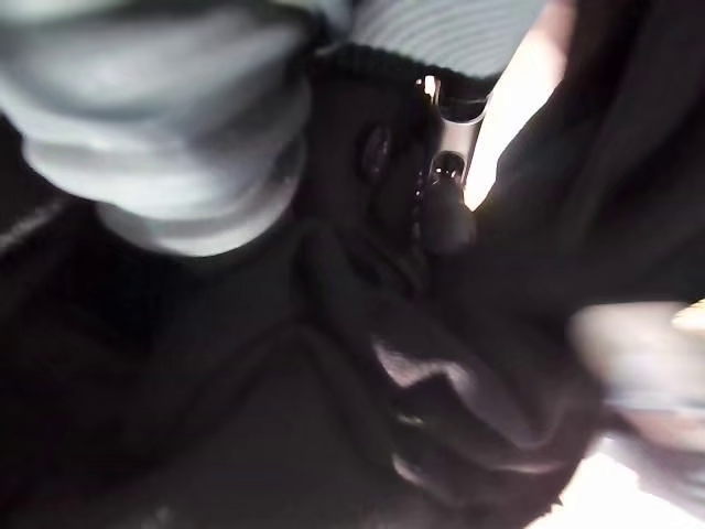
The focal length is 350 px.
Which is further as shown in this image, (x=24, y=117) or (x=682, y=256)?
(x=682, y=256)

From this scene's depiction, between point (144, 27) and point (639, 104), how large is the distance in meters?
0.12

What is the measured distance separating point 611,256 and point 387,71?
0.256 ft

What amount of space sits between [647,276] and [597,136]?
4.1 cm

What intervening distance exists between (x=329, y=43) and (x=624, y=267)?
95 millimetres

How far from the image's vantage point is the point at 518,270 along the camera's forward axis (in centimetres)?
9.9

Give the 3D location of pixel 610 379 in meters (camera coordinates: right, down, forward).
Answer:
(0.077, 0.028, 0.098)

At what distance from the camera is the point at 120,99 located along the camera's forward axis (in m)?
0.05

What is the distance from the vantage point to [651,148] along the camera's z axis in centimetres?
9.1

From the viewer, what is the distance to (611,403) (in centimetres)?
10.1

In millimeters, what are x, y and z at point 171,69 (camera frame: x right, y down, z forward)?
(-21, -27, 44)

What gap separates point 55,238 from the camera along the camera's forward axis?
0.08 m

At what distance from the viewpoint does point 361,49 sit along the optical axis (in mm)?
62

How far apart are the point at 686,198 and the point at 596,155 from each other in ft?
0.12

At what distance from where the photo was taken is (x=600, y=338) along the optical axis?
0.10 metres

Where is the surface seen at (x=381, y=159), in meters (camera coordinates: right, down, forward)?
(0.014, -0.039, 0.111)

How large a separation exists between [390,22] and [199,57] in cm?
3.2

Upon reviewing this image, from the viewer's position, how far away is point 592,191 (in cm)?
9.3

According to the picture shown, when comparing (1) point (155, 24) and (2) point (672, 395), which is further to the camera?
(2) point (672, 395)

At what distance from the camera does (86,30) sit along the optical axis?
0.127ft

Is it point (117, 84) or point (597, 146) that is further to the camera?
point (597, 146)
